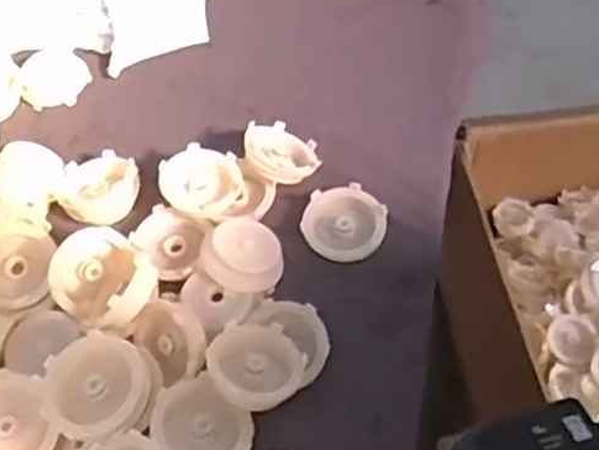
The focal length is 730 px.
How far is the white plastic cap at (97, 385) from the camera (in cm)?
40.4
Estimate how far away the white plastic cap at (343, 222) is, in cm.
49.3
